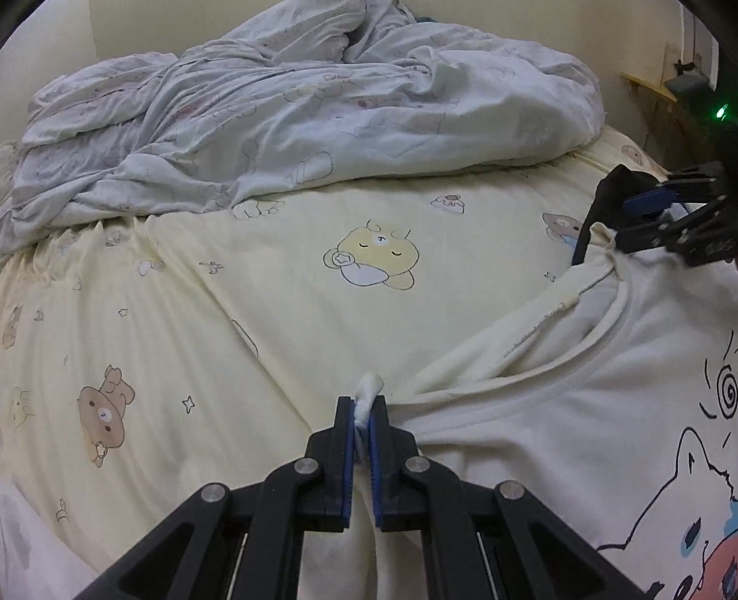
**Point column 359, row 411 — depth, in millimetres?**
110 millimetres.

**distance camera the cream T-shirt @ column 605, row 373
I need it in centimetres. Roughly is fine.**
12 centimetres.

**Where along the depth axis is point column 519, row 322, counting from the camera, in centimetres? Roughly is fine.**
15 centimetres.

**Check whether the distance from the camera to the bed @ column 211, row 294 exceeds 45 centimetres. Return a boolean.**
False

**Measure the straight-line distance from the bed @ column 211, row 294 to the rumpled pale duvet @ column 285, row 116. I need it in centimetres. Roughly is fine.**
20 centimetres.

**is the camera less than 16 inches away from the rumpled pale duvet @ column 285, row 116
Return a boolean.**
True

